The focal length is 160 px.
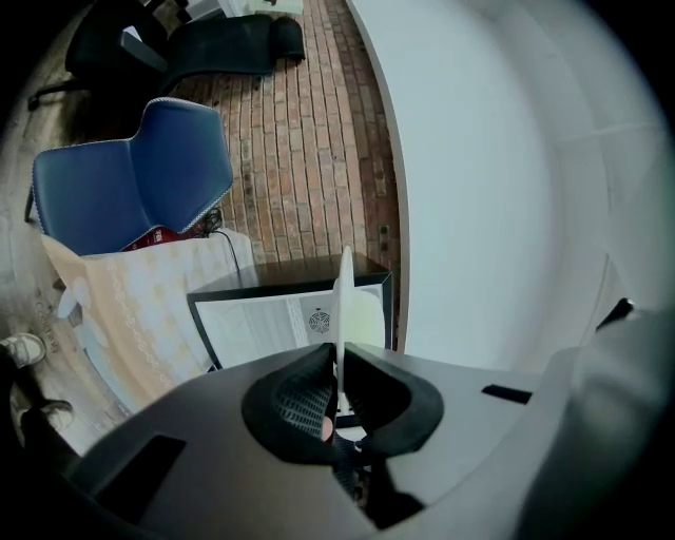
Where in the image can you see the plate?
(345, 295)

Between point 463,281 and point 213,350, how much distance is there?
3.113 ft

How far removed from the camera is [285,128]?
576 mm

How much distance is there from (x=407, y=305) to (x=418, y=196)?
434 millimetres

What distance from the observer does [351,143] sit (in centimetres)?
60.4

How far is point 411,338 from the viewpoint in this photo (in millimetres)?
658

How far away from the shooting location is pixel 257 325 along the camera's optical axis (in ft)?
1.712

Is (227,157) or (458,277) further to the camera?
(458,277)

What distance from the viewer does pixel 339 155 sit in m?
0.615

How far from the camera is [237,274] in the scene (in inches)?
18.12

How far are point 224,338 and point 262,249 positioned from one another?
42.5 cm

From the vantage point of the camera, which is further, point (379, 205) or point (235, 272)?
point (379, 205)

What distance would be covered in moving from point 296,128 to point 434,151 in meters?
0.596

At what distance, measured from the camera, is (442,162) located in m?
0.492

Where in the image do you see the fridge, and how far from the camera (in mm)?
(291, 307), 514 mm

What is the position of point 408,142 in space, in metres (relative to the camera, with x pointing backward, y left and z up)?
(-0.477, -0.272, 0.465)

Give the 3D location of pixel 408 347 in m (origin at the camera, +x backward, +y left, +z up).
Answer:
(-0.671, -0.346, -0.386)

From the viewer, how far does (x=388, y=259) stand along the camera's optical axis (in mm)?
721

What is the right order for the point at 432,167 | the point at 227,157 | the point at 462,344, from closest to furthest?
the point at 227,157 → the point at 432,167 → the point at 462,344
